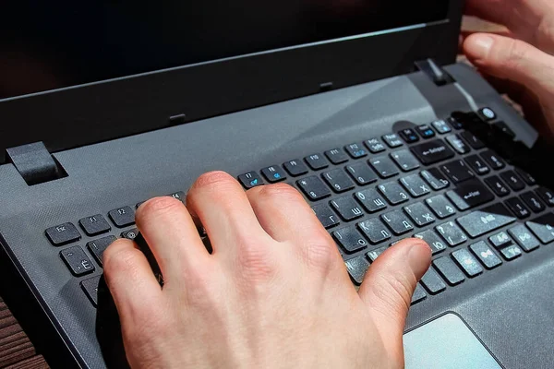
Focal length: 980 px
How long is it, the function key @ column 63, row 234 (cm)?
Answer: 1.7 cm
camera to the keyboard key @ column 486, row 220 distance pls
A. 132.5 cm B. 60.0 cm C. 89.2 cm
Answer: B
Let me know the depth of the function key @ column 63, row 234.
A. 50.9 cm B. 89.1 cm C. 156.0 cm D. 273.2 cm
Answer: A
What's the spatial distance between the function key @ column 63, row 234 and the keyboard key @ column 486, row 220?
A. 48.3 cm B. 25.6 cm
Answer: B
